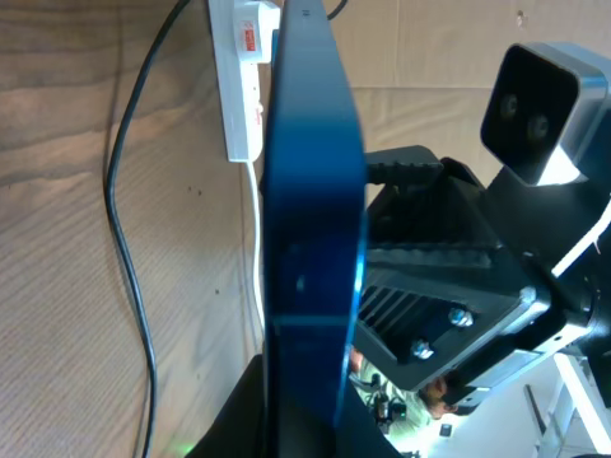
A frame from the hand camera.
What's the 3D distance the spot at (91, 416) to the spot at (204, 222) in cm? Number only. 18.9
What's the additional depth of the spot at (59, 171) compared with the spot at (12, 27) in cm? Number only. 3.2
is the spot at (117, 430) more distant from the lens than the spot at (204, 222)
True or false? false
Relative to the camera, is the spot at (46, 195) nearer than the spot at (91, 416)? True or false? true
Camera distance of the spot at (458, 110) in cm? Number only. 74.6
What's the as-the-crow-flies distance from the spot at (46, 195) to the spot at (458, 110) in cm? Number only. 70.7
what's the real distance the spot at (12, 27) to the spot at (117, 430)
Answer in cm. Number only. 24.0
